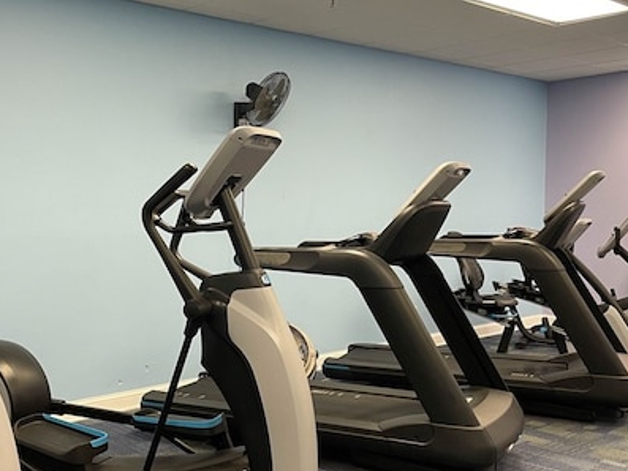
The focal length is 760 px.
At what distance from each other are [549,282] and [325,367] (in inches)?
63.7

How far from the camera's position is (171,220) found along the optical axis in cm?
502

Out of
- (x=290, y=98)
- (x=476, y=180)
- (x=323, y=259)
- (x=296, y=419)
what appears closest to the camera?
(x=296, y=419)

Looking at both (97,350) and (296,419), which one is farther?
(97,350)

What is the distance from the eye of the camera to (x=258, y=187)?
218 inches

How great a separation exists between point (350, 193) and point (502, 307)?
1.50 metres

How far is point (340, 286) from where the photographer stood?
6224mm

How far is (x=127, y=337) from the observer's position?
4.78m

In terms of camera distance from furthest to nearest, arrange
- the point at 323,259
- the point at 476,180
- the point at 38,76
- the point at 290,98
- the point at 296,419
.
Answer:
the point at 476,180, the point at 290,98, the point at 38,76, the point at 323,259, the point at 296,419

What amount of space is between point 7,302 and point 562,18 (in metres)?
4.16

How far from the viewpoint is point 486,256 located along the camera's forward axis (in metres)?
4.55

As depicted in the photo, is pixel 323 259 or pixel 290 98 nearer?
pixel 323 259

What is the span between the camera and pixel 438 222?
3.69 meters

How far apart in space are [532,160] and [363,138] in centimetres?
261

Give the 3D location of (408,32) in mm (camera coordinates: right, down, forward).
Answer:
(702, -1512, 5767)

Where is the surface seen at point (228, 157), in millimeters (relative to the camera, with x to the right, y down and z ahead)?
(-317, -289, 2812)

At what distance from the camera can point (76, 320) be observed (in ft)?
14.8

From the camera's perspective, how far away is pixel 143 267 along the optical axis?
15.9 feet

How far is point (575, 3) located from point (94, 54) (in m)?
3.13

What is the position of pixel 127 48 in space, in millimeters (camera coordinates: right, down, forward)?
(-1164, -1167, 4725)

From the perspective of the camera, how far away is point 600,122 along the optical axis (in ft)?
25.7

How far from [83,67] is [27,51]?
350 millimetres

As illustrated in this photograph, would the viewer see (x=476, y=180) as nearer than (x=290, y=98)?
No
